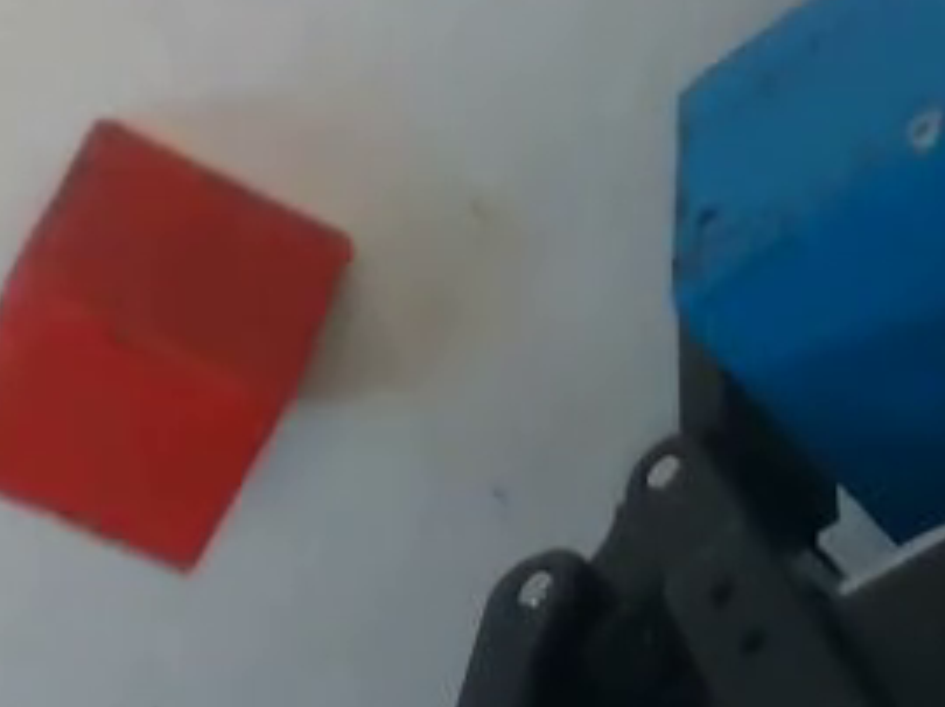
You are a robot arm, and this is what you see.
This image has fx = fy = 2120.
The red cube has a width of five centimetres.
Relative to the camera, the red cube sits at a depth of thirty-five centimetres.
